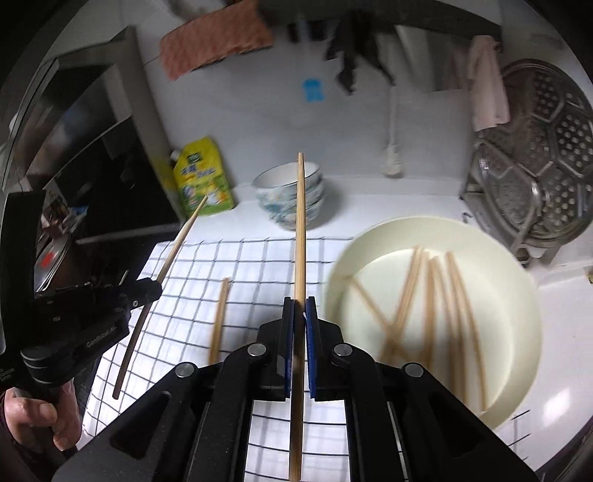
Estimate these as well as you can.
In this picture, how far from the camera is the basin at (356,252)? Report lengths in cm. Tell me briefly.
Looks like 28.5 cm.
what is distance of the spot at pixel (344,222) to the camera
Report lengths in cm. Tell me briefly.
Its depth is about 42.5 cm.
camera to the spot at pixel (324,74) distance pls
Report lengths in cm. Tell me briefly.
31.1 cm.
Where along the depth axis is the spot at pixel (305,442), counting from the camera? Report lengths in cm. Tell me briefly.
18.8 cm.
Which is farther away in this picture, the spot at pixel (152,216) or the spot at pixel (170,337)? Tell me briefly.
It would be the spot at pixel (152,216).
